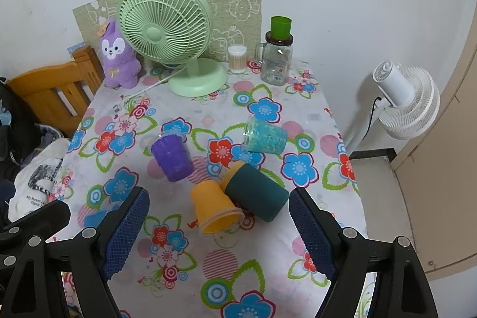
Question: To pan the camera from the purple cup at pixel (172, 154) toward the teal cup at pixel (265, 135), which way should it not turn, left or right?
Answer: left

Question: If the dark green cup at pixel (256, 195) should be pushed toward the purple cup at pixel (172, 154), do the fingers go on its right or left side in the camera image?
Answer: right

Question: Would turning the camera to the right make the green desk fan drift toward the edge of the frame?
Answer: yes

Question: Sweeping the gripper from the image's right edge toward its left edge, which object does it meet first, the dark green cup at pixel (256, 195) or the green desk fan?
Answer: the dark green cup

